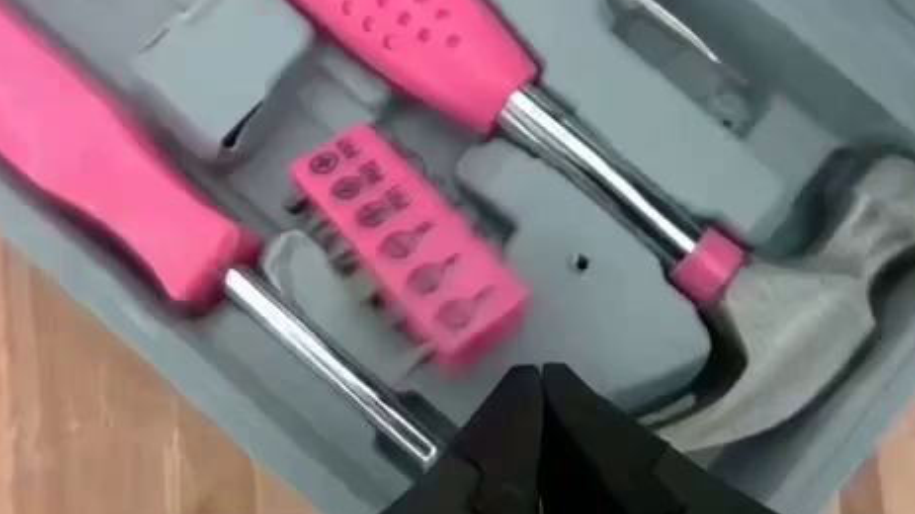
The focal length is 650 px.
1. Along whichever side is longest, how long is the pink bit holder (cm)? Leave out the unit.
4.4
2. Grasp planning: width of the pink bit holder (cm)? Leave out the unit.
1.9
3. What depth would a depth sensor at the camera report for the pink-handled screwdriver (cm)? Leave out the unit.
11.2
4. What's the distance to the pink bit holder from the camera position (cm)? Leave out the unit.
10.8
